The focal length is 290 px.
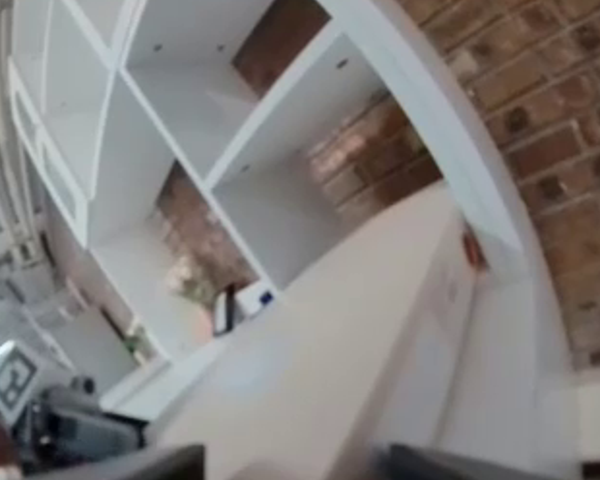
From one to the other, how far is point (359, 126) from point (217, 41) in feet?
0.98

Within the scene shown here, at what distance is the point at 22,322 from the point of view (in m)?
2.94

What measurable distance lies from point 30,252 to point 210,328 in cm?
335.8

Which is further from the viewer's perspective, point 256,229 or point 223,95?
point 223,95

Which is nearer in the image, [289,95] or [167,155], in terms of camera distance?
[289,95]

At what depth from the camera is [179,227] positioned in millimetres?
1060

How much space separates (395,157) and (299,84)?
332 millimetres

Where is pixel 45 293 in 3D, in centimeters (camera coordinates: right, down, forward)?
(-393.9, 63.0, 357.1)

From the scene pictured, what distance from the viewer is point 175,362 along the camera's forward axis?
0.91 metres

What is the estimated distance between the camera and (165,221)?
1095mm

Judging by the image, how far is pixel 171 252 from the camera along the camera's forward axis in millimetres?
1093

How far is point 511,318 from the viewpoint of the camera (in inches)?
7.11

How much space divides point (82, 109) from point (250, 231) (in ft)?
2.59

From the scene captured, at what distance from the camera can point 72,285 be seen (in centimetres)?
307.7

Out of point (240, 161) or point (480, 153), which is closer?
point (480, 153)

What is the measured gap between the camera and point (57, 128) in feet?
2.25

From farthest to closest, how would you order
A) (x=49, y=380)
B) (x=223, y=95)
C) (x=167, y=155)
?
(x=167, y=155), (x=223, y=95), (x=49, y=380)

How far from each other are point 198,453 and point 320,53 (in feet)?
0.94

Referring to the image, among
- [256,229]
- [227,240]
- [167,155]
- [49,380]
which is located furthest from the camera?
[227,240]

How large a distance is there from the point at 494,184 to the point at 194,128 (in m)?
0.39

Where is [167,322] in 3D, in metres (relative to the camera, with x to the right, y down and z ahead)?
(-0.478, 0.281, 0.953)

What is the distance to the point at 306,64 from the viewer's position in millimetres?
251

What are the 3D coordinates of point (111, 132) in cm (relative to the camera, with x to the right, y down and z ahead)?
(-36.7, -22.9, 52.1)
